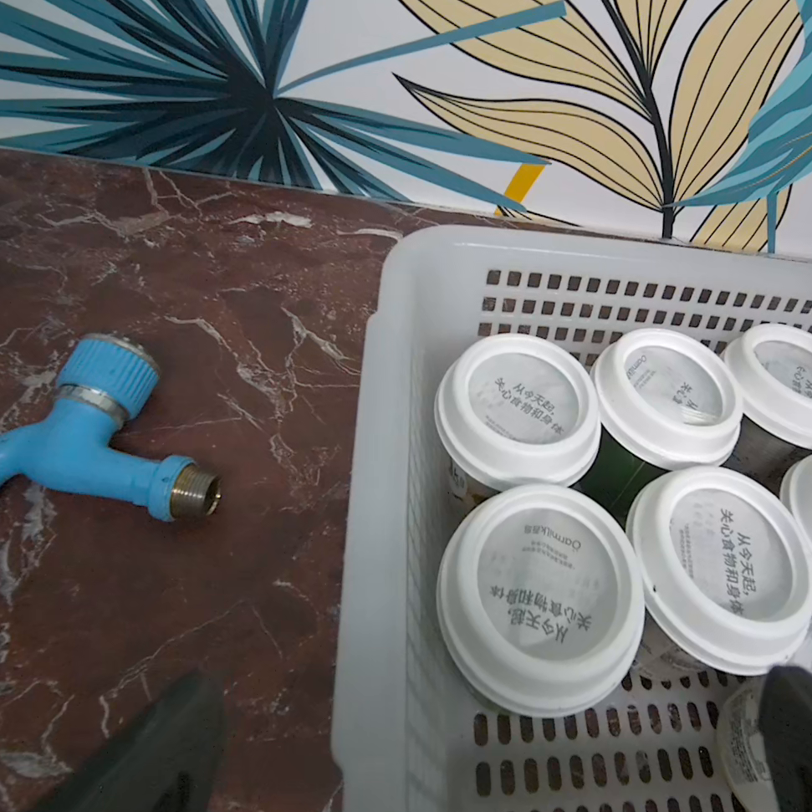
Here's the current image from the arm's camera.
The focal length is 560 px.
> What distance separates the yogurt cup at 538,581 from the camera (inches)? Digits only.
7.8
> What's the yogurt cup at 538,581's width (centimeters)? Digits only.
6.8
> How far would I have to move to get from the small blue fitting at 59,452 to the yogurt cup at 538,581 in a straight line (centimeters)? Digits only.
21.7
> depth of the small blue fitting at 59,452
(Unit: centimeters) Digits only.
24.9
